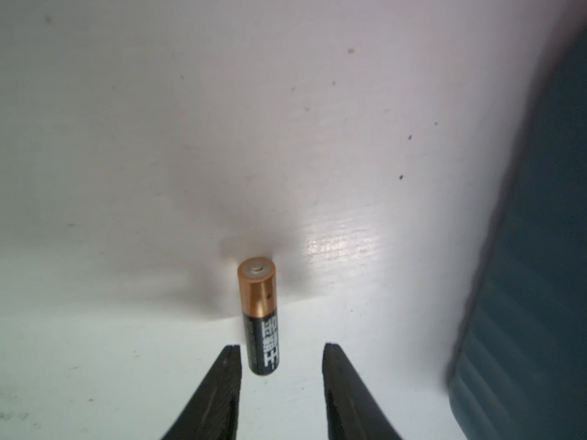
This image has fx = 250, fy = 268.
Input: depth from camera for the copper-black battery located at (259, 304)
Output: 88 mm from the camera.
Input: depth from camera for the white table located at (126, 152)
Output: 71 mm from the camera.
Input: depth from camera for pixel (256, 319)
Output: 91 mm from the camera.
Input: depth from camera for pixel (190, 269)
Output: 92 mm from the camera.
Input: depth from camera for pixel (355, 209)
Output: 93 mm from the camera.
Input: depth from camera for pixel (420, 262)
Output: 111 mm from the camera.
